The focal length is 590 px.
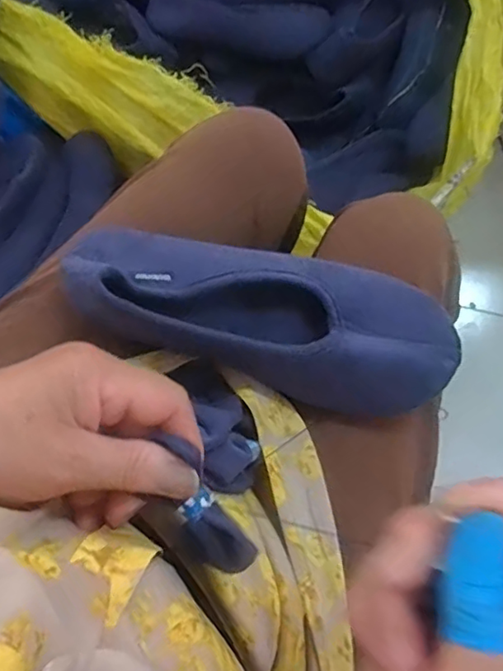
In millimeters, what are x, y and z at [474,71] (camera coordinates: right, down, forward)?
(286, -340, 763)

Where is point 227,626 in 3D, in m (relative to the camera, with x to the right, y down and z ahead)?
(-0.012, 0.150, 0.304)

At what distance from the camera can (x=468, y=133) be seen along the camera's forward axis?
746mm

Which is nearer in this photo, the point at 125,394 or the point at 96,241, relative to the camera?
the point at 125,394

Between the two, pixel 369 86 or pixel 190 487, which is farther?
pixel 369 86

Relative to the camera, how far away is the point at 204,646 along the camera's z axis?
0.25 metres

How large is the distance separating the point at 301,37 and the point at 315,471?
69.2 centimetres

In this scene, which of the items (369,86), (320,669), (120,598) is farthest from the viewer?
(369,86)

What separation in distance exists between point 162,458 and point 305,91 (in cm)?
74.6

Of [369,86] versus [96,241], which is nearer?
[96,241]

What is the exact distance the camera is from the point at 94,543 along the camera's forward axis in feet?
0.81

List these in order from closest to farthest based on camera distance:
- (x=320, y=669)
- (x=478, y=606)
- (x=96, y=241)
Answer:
(x=478, y=606) < (x=320, y=669) < (x=96, y=241)

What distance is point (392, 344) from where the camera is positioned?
364 mm

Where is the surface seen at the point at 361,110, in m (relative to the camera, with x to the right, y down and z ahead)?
(0.166, -0.339, 0.892)

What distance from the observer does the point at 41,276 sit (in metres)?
0.42

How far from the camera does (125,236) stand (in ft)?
1.25

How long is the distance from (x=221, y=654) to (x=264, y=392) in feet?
0.56

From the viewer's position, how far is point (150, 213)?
1.467ft

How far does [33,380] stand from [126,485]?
2.39 inches

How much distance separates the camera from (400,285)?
39.1 cm

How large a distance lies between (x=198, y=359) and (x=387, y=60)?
2.229ft

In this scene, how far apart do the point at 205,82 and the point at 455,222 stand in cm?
49.2

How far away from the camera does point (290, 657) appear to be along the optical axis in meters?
0.31
